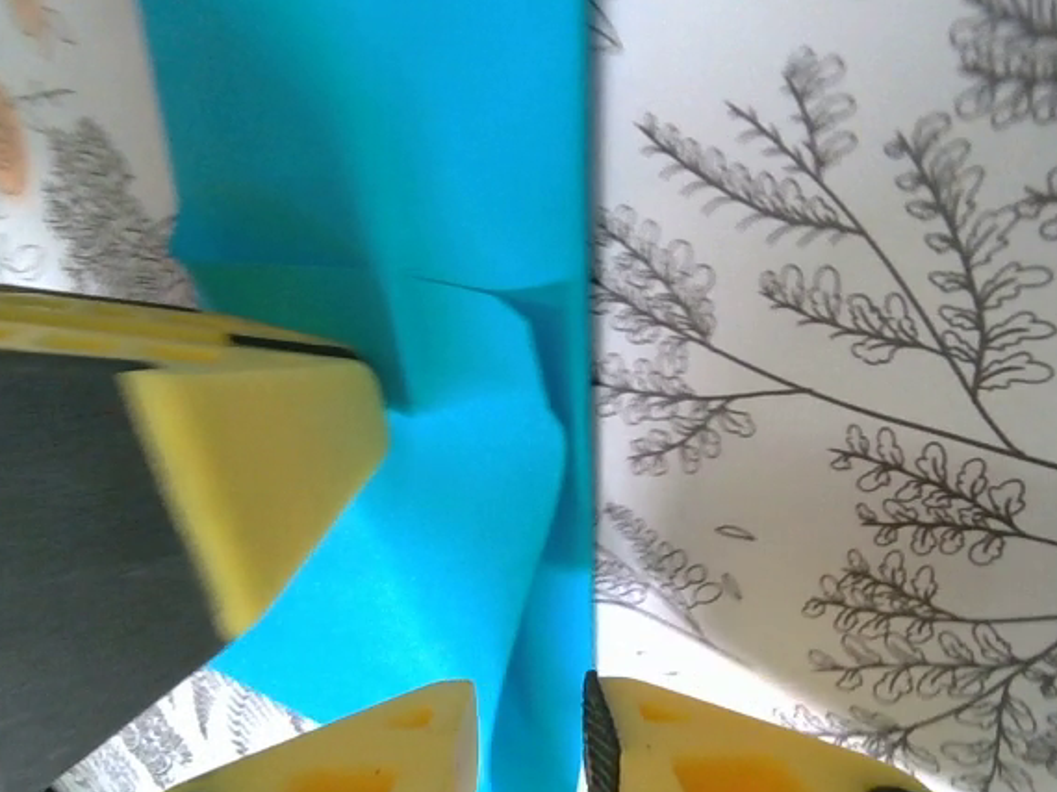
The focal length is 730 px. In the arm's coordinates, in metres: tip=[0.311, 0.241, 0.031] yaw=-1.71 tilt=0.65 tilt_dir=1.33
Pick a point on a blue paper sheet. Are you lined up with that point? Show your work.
Blue paper sheet: pixel (379, 147)
Going straight down, the gripper lands at: (619, 626)
Error right in the image ≈ -0.041 m
Error up in the image ≈ 0.068 m
Image right, in the arm's axes = (cos(yaw), sin(yaw)) = (cos(-1.71), sin(-1.71)) = (-0.139, -0.990)
Image up, in the arm's axes = (-sin(yaw), cos(yaw)) = (0.990, -0.139)
Move = error right · image right + error up · image up = -0.041 · (-0.139, -0.990) + 0.068 · (0.990, -0.139) = (0.073, 0.031) m
Target = tip + move = (0.311, 0.241) + (0.073, 0.031) = (0.384, 0.272) m
Distance to move = √(0.073² + 0.031²) = 0.079 m
Lined up (within 0.02 m)? 0.079 ≥ 0.02, so no
